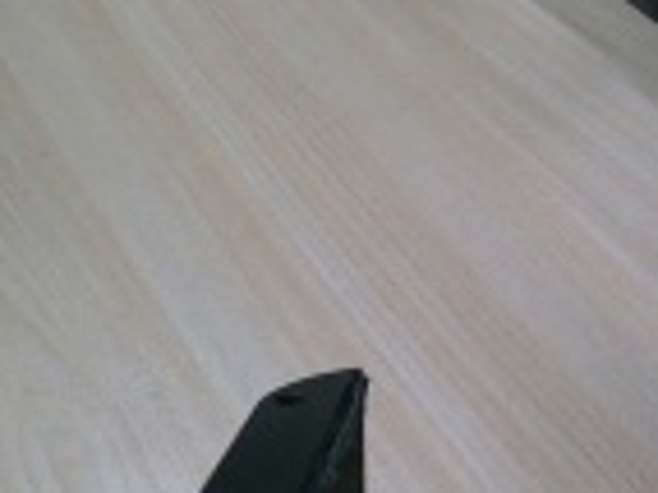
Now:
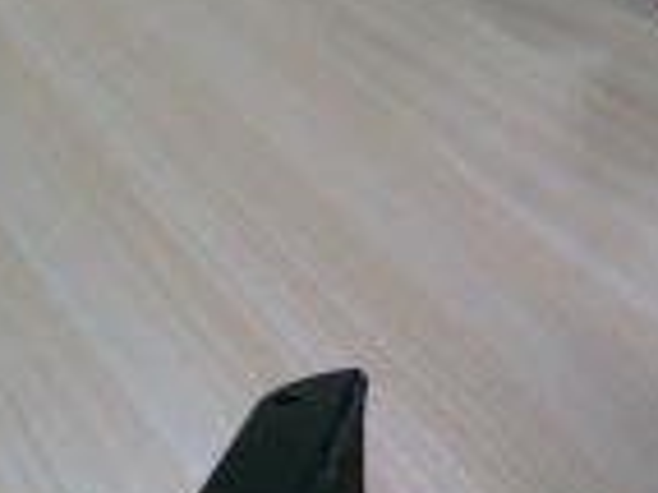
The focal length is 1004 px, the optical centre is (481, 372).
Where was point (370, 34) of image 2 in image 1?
[513, 92]
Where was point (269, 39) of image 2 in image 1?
[407, 84]
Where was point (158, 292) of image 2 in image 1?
[282, 333]
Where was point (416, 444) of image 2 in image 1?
out of view
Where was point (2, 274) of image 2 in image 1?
[120, 295]
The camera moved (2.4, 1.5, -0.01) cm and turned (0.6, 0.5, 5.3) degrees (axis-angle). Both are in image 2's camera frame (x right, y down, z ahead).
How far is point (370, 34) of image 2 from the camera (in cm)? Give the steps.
Same point in image 1: (513, 92)
Lens distortion: small
Without the rotation = (513, 92) rotated by (-0.6, -0.5, -5.3) degrees = (479, 102)
Parallax in x = 479 − 370 = 109 px
Pixels from centre = 479 − 481 = -2 px
Depth = (focal length × move right − pixels from centre × move ahead) ÷ parallax = (1004 × 2.4 − (-2) × (-0.01)) ÷ 109 = (2409.6 − 0.02) ÷ 109 = 2409.58 ÷ 109 = 22.1 cm
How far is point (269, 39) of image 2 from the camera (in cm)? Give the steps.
Same point in image 1: (407, 84)
Lens distortion: small
Without the rotation = (407, 84) rotated by (-0.6, -0.5, -5.3) degrees = (373, 104)
Parallax in x = 373 − 269 = 104 px
Pixels from centre = 373 − 481 = -108 px
Depth = (focal length × move right − pixels from centre × move ahead) ÷ parallax = (1004 × 2.4 − (-108) × (-0.01)) ÷ 104 = (2409.6 − 1.08) ÷ 104 = 2408.52 ÷ 104 = 23.2 cm
